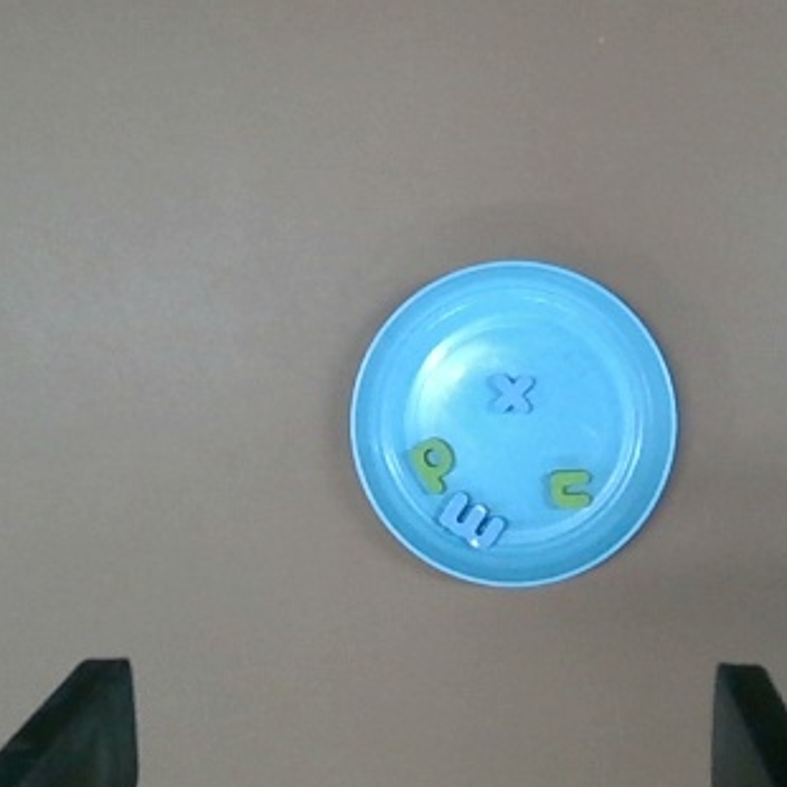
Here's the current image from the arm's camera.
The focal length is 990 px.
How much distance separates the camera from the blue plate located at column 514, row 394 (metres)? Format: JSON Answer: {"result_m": 0.624}
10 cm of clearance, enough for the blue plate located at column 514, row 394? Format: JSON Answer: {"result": false}
